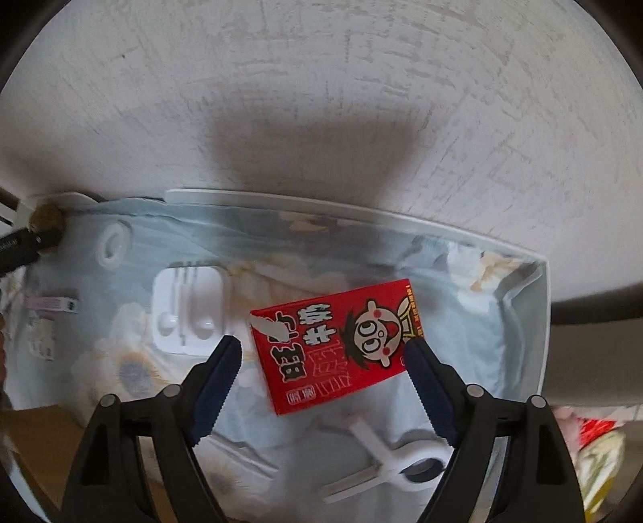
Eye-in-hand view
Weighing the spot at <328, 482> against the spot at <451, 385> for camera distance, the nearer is the spot at <451, 385>.
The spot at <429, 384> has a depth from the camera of 81 mm.
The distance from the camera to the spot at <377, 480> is 115 mm.
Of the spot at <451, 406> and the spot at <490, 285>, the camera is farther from the spot at <490, 285>.
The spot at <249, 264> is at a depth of 157 mm.
